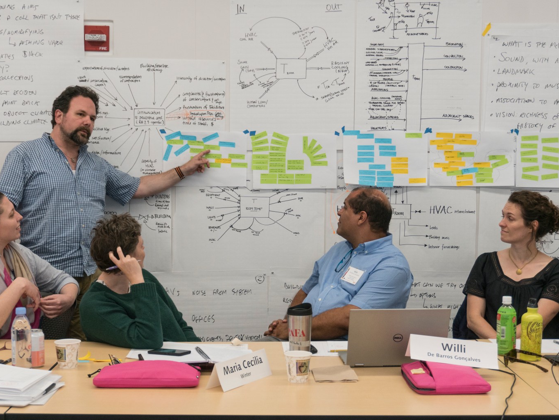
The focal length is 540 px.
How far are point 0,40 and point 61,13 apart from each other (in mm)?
416

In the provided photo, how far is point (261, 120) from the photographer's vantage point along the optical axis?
3.55m

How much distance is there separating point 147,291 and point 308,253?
1.61 m

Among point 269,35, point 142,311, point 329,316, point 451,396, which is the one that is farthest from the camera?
point 269,35

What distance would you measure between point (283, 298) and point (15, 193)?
5.90 feet

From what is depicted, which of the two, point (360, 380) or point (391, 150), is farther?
point (391, 150)

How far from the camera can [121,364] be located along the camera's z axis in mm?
1901

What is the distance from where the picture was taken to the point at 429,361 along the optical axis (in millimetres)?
1960

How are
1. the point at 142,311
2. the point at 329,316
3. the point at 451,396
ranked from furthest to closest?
the point at 329,316, the point at 142,311, the point at 451,396

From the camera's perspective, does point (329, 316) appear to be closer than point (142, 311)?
No

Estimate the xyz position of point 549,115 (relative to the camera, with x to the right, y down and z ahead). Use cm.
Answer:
(181, -63, 371)

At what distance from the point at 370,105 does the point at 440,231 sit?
97cm

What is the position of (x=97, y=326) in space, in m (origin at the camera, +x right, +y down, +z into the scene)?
(-0.76, 0.49, 2.23)

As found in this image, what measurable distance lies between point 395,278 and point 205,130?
1539 millimetres

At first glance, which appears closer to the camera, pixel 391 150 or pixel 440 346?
pixel 440 346

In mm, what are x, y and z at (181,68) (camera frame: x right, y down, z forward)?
(-634, -913, 3465)

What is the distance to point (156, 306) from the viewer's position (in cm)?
220

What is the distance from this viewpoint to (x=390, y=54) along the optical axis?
3.60 m

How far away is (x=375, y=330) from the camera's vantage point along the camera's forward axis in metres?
2.03

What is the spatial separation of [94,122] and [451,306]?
2.65 metres

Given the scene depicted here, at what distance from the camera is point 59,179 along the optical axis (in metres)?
3.18

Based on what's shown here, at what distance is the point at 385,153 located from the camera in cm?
362

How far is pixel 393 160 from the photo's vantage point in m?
3.63
